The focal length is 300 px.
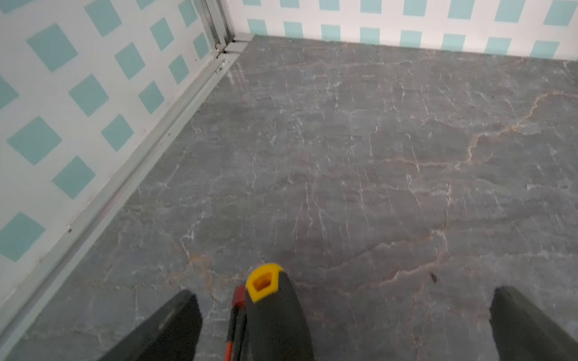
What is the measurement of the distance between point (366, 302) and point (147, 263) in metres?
0.162

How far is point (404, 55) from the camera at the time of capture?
1.161 feet

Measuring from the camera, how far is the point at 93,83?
33.4 centimetres

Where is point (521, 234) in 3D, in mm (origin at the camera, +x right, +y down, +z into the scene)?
(174, 39, 199)

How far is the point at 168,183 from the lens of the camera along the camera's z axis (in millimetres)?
293

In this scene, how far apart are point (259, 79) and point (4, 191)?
0.242m

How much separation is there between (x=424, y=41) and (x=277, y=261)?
35.1 centimetres

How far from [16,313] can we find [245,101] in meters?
0.249

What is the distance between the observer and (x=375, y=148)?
0.889ft

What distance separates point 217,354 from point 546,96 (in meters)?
0.378

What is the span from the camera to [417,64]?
341 millimetres

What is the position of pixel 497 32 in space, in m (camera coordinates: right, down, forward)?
(0.282, -0.187, 0.338)

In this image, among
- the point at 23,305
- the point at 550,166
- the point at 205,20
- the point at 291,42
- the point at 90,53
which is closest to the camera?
the point at 550,166

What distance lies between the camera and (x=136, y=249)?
10.13 inches

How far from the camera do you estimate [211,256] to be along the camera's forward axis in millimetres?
240

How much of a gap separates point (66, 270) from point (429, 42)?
1.491 ft

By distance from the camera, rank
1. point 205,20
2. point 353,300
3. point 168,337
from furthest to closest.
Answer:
point 205,20
point 353,300
point 168,337

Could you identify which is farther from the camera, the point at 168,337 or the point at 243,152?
the point at 243,152

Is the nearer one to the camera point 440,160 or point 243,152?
point 440,160

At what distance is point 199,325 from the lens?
0.372 feet

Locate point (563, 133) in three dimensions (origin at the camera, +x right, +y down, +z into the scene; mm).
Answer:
(267, -41, 241)

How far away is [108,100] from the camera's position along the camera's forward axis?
0.352 metres

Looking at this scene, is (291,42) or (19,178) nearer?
(19,178)
